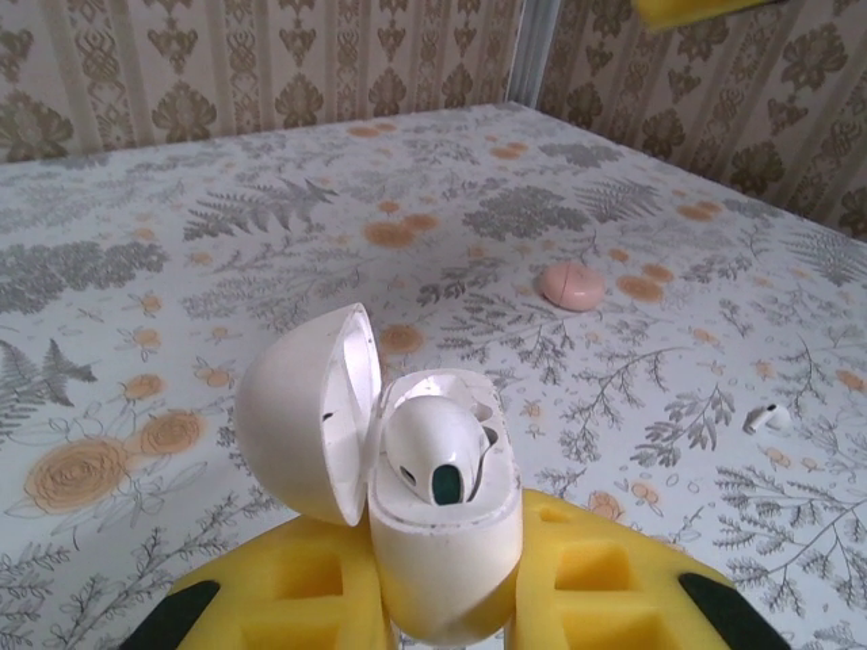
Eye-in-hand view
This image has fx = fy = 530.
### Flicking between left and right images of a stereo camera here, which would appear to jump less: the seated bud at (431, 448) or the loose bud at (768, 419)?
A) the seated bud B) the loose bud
B) the loose bud

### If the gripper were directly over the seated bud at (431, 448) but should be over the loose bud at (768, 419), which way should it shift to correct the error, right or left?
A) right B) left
A) right

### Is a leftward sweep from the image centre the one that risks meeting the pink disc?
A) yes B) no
B) no

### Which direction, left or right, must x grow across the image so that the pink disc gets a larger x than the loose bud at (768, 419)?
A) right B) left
B) left

